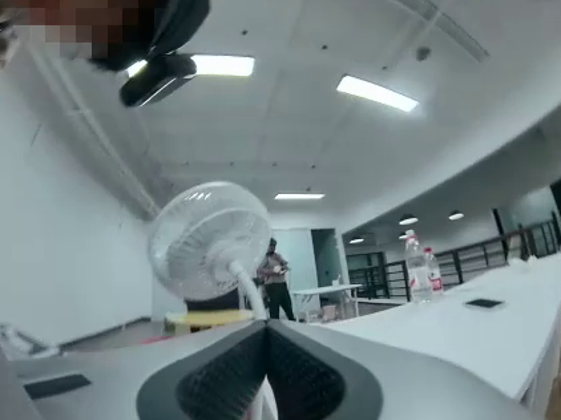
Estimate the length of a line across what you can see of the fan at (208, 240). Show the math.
Physical span ≈ 14.3 cm
Opposite edges: (160, 282), (257, 199)
Span in the image = √((257 - 160)² + (282 - 199)²) = 128 px
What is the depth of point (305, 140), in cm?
390.4
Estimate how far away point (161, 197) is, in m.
4.881
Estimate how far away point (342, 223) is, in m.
5.513
